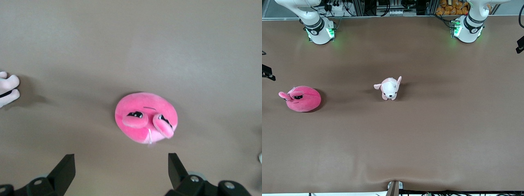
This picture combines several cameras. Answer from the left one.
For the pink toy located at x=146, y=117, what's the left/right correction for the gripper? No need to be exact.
Just about 2in right.
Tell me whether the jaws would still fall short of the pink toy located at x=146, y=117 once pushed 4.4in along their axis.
Yep
